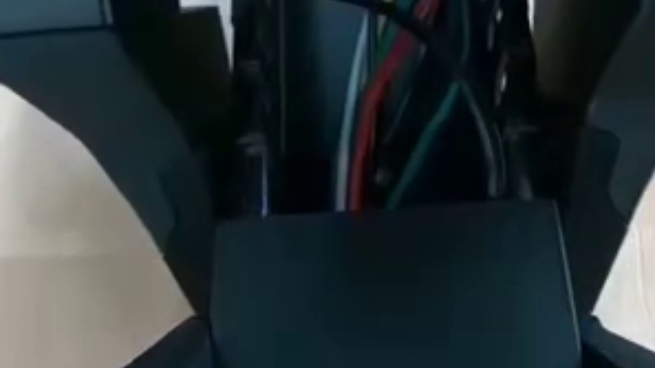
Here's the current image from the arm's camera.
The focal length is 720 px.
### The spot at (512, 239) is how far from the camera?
Estimated at 93 mm.

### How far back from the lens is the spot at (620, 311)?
It's roughly 138 mm from the lens.

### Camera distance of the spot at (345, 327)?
Around 90 mm.

